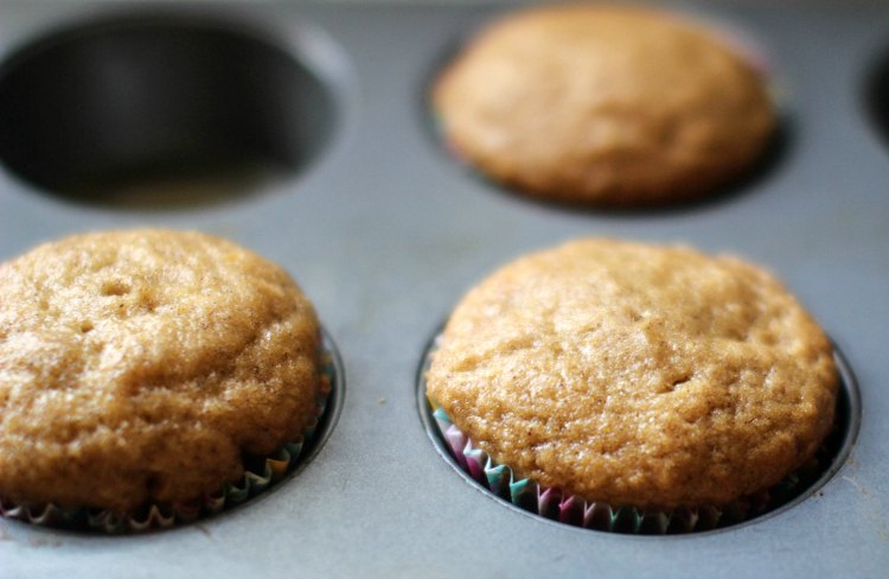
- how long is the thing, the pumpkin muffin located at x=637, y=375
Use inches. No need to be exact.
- 3 inches
